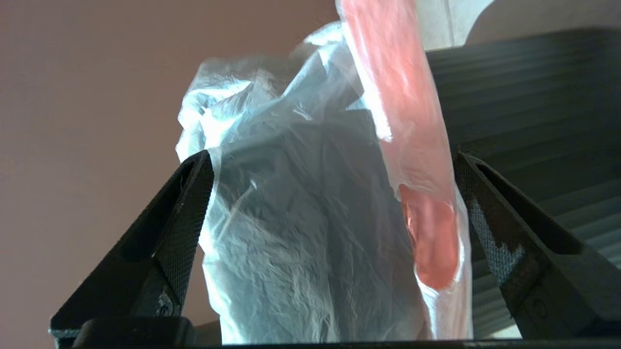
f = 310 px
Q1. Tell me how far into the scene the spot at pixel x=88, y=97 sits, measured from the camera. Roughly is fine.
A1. 622 millimetres

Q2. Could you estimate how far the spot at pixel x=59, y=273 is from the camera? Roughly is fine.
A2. 647 millimetres

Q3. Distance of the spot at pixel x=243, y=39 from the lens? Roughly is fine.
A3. 654 millimetres

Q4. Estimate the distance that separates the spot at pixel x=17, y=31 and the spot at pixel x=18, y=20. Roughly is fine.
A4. 21 millimetres

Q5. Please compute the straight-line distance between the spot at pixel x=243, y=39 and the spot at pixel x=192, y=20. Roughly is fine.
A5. 107 millimetres

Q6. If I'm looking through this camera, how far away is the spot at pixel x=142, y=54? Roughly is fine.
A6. 629 millimetres

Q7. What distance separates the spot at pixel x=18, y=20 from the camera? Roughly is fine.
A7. 589 millimetres

